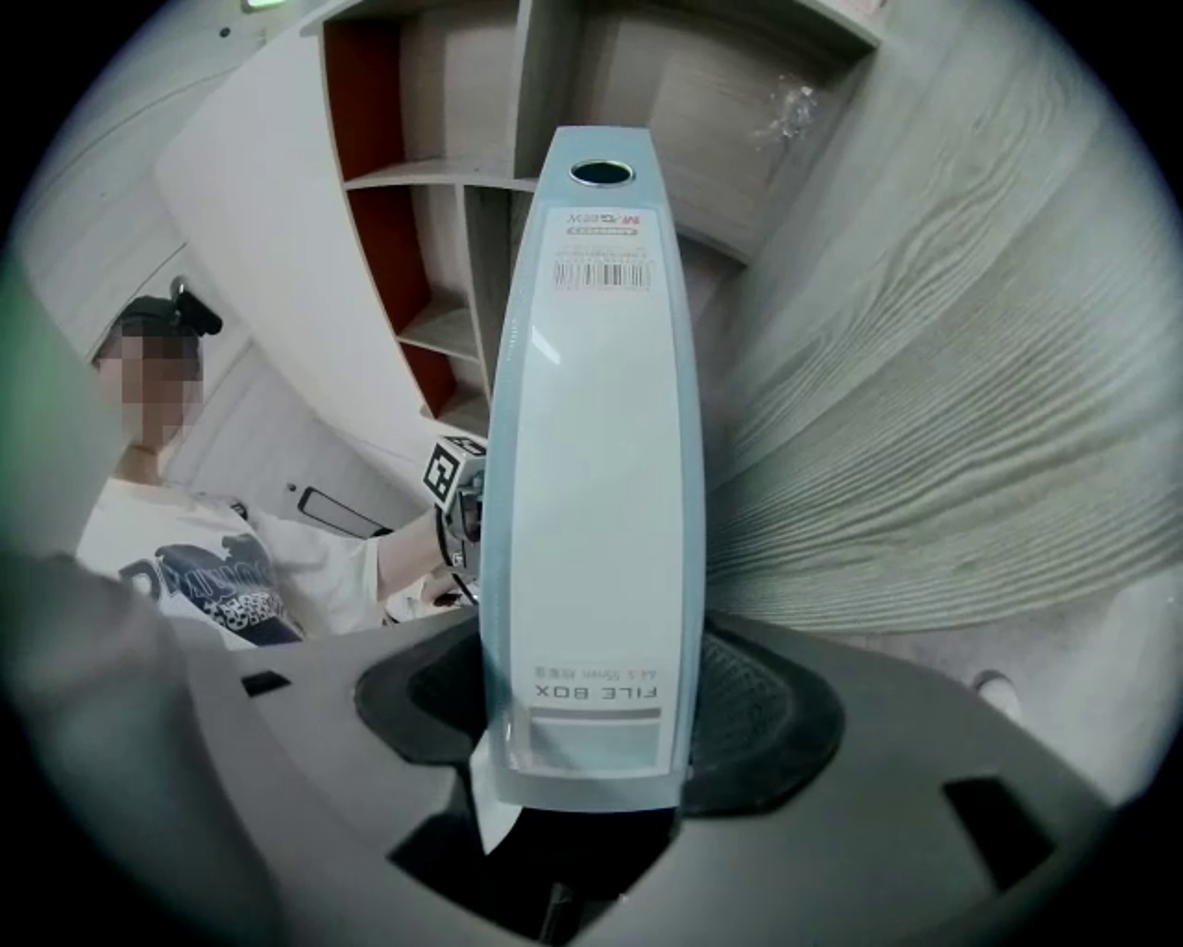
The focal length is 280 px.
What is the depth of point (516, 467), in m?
0.068
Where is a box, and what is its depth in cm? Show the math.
Location: (601, 465)
Opposite edges: (485, 470), (703, 470)
Apparent size = 703 − 485 = 218 px
Actual size ≈ 5.5 cm
Distance from the camera = focal length × actual size ÷ apparent size = 280 × 5.5 ÷ 218 = 7.1 cm
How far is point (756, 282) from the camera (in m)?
0.223
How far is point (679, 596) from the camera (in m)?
0.063
